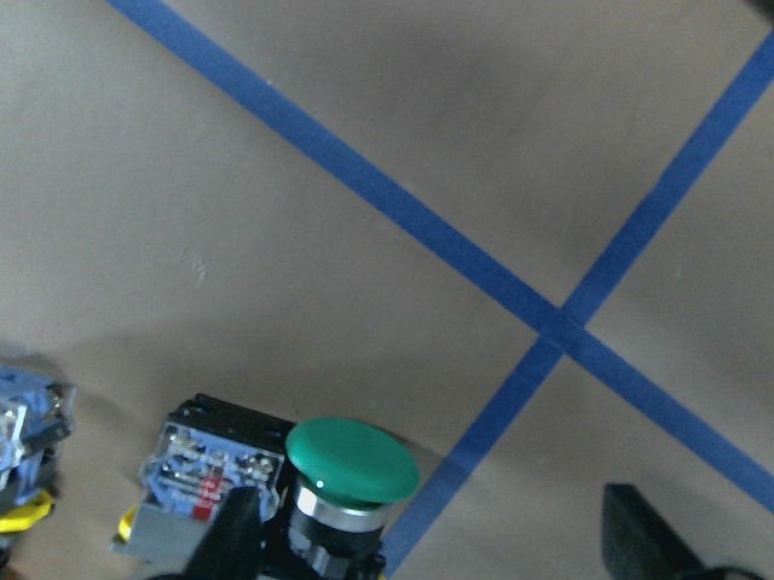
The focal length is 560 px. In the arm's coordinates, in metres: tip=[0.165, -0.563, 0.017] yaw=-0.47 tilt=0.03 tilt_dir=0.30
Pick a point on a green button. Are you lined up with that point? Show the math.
Green button: pixel (351, 465)
Going straight down, the gripper lands at: (428, 469)
Error right in the image: about -0.023 m
Error up in the image: about 0.014 m
Image right, in the arm's axes = (cos(yaw), sin(yaw)) = (cos(-0.47), sin(-0.47)) = (0.892, -0.453)
Image up, in the arm's axes = (-sin(yaw), cos(yaw)) = (0.453, 0.892)
Move = error right * image right + error up * image up = -0.023 * (0.892, -0.453) + 0.014 * (0.453, 0.892) = (-0.014, 0.023) m
Target = tip + move = (0.165, -0.563) + (-0.014, 0.023) = (0.151, -0.540) m
Length of the move = sqrt((-0.014)^2 + 0.023^2) = 0.027 m
Lined up (within 0.02 m)? 0.027 >= 0.02, so no
